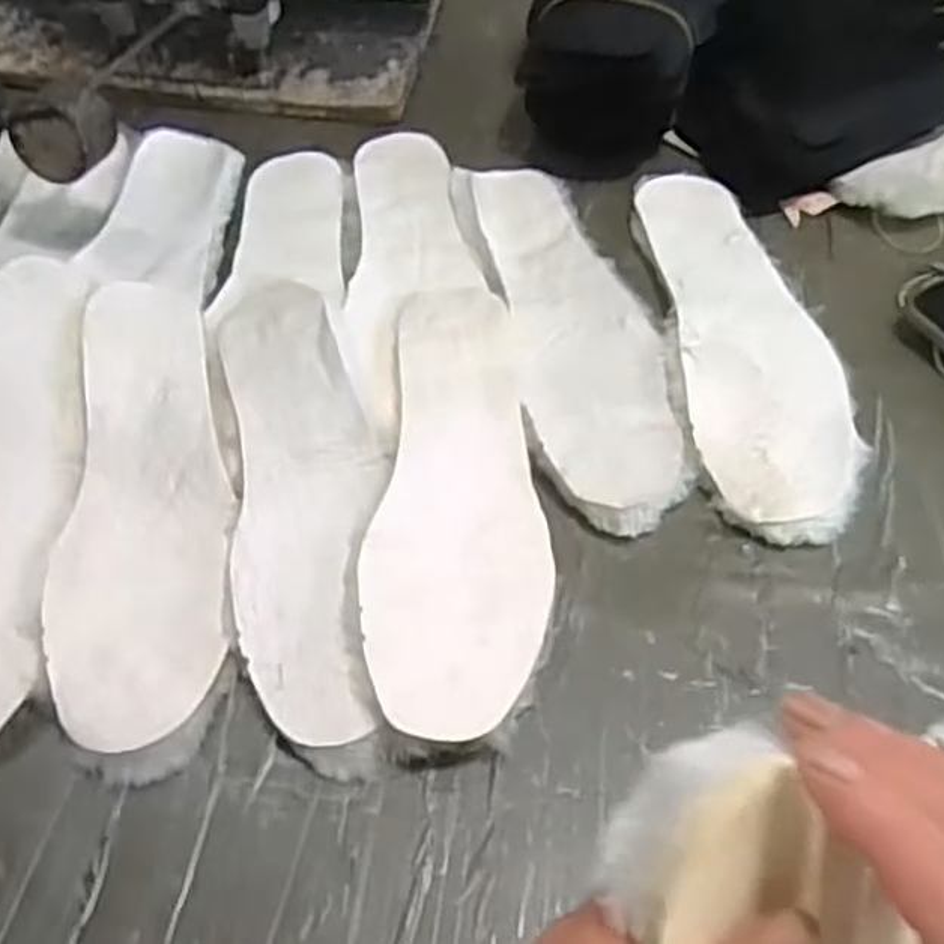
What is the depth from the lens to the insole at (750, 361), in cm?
56.5
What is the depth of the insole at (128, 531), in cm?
49.9
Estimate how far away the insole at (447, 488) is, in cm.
50.4
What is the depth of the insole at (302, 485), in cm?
50.0
